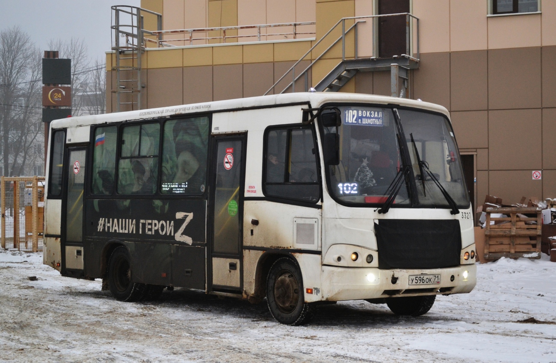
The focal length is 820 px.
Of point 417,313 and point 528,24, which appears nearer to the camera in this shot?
point 417,313

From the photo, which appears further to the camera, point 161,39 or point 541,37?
point 161,39

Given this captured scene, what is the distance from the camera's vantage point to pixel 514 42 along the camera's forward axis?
22562mm

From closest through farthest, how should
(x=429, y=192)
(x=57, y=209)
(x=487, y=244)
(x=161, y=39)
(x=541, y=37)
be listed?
(x=429, y=192) → (x=57, y=209) → (x=487, y=244) → (x=541, y=37) → (x=161, y=39)

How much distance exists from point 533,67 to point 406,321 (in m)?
13.8

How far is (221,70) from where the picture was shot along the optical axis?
2675cm

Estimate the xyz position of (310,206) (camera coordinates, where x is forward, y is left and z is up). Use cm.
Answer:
(998, -40, -31)

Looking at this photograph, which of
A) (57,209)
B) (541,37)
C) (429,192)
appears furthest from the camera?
(541,37)

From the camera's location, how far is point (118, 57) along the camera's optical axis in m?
28.3

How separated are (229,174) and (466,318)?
3.73 metres

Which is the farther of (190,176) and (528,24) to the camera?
(528,24)

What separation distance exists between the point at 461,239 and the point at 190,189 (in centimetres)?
391

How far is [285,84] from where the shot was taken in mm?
25656

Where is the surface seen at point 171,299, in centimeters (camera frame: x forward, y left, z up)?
(1383, 178, -198)

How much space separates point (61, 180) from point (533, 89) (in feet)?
44.3

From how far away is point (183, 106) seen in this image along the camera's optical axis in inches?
488

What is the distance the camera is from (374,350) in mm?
8250

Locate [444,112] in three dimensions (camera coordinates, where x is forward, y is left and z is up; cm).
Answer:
(1123, -226, 94)

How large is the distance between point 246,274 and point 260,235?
0.59 m

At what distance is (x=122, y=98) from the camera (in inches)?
1134

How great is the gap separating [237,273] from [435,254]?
2635mm

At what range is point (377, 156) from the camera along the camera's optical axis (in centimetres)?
1006

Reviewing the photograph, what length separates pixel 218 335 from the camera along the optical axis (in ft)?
31.4
